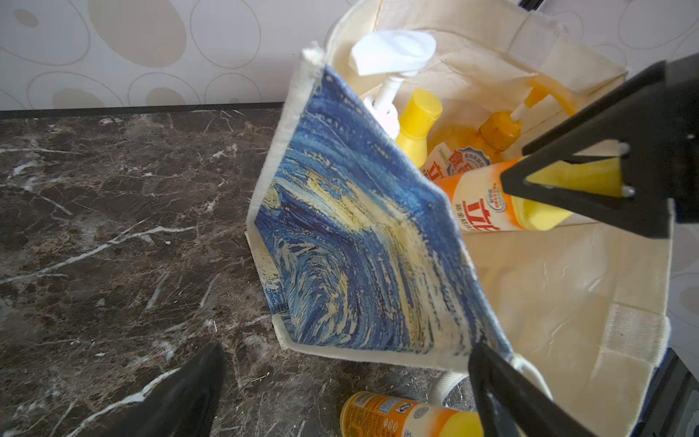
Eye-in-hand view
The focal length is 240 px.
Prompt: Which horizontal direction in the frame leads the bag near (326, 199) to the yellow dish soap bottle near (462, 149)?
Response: Right

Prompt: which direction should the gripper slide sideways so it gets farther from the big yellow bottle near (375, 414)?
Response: Left

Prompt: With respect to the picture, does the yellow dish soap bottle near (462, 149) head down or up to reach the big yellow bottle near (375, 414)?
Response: Down

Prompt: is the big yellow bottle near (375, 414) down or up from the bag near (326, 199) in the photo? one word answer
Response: Down

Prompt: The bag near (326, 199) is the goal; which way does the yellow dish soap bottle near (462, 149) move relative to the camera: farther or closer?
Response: Closer

